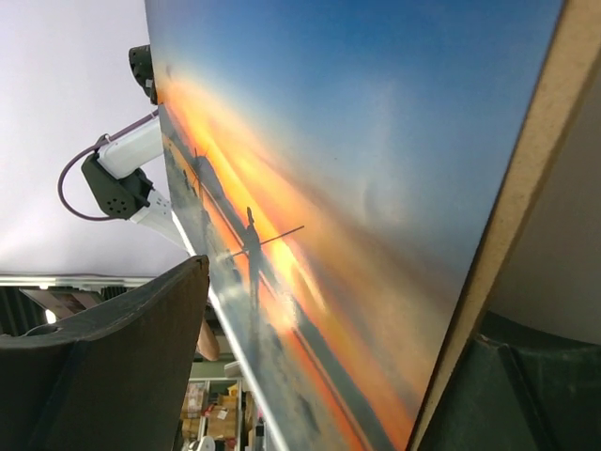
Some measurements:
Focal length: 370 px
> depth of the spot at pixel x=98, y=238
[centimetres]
106 centimetres
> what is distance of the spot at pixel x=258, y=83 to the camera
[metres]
0.14 metres
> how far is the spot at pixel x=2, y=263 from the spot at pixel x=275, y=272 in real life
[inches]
48 inches
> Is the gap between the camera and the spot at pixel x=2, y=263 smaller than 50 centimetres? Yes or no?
No
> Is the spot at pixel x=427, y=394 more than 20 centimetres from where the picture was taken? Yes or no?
No
